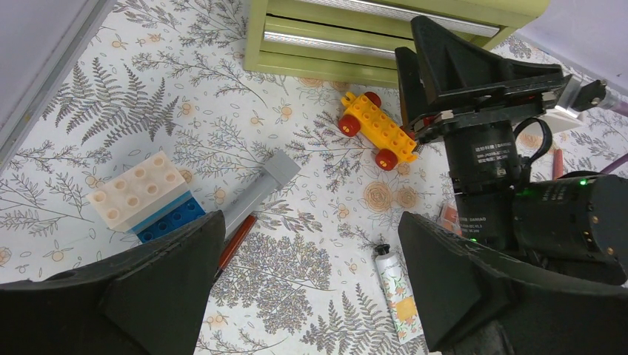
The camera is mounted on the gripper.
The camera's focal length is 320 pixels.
What is the position of the orange toy car relative to the gripper's fingertip point, as x, y, z in centimetres with camera axes x right, y down, z forward?
(6.3, -9.5, 24.1)
pos of the cream tube relative to cam, x right, y down, z forward, in centimetres
(9.5, 12.6, 36.5)
